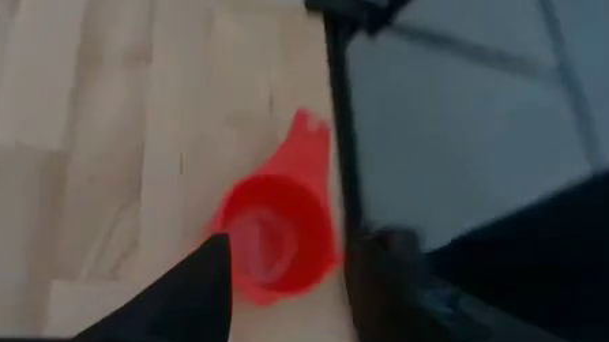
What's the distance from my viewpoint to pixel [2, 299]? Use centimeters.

~21.9 cm

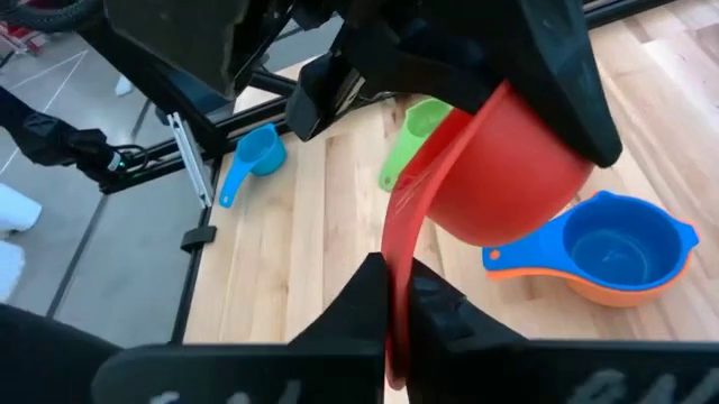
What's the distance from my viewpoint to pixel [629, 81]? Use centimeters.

~41.1 cm

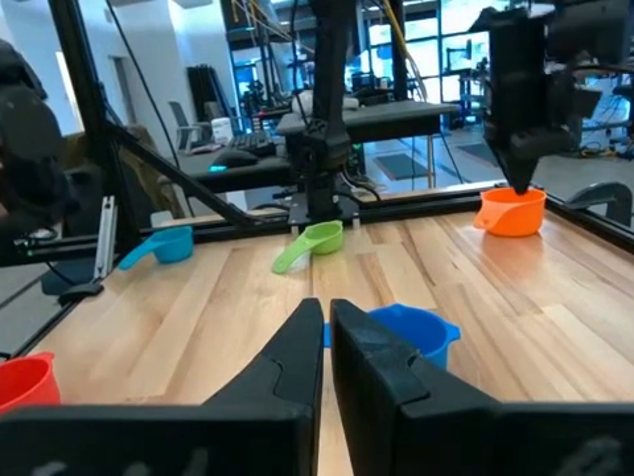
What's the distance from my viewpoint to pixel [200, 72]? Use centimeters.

~507.9 cm

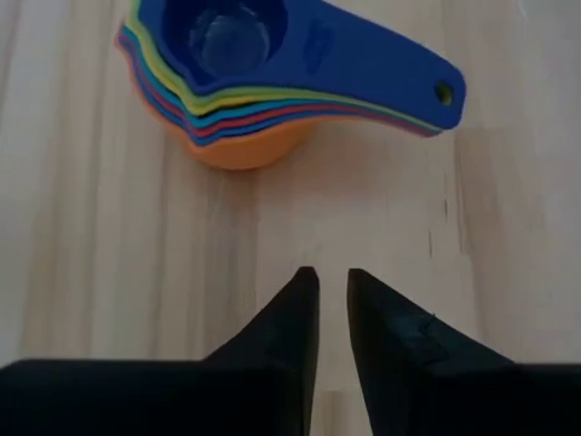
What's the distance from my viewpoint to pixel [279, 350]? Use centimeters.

~6.1 cm

